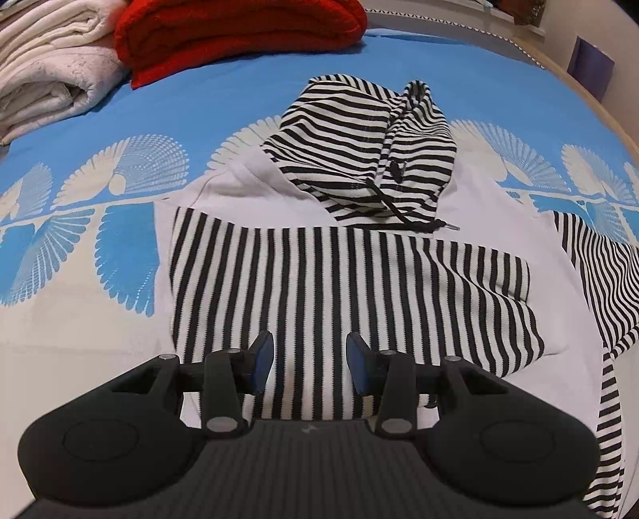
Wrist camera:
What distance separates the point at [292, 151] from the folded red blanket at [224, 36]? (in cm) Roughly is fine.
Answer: 44 centimetres
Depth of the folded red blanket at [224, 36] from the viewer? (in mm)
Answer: 488 millimetres
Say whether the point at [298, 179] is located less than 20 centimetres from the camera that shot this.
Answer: no
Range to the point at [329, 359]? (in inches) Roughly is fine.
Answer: 9 inches
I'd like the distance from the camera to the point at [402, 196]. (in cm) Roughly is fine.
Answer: 32 centimetres
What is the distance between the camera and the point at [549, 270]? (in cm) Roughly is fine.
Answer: 28 centimetres
